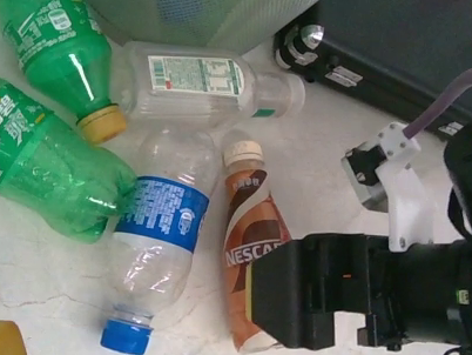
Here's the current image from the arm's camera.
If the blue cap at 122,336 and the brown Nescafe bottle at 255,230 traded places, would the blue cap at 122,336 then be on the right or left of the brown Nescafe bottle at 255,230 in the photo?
right
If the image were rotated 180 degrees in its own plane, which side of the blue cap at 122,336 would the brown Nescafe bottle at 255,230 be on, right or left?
left
